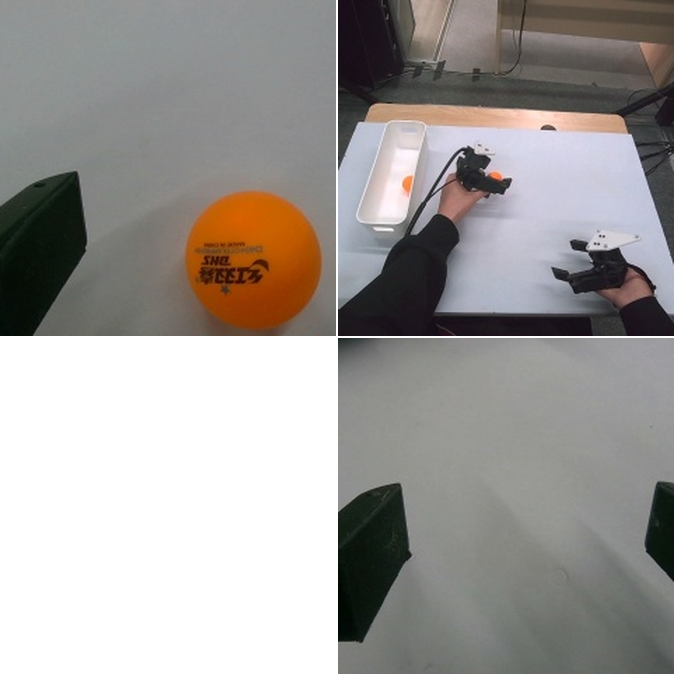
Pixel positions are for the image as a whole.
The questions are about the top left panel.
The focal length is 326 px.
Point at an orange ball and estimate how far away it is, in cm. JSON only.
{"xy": [252, 260], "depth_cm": 8.1}
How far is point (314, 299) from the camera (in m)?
0.12
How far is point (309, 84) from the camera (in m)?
0.17
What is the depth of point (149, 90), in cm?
15.4
